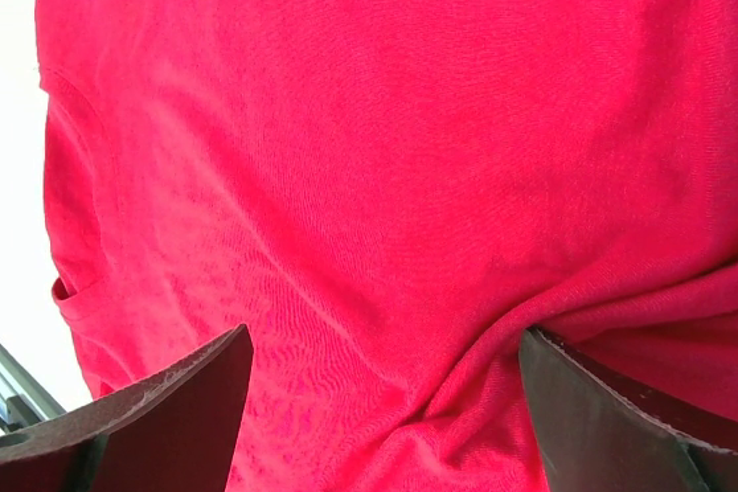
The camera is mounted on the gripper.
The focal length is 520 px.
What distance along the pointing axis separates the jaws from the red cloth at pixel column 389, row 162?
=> ~6.3 centimetres
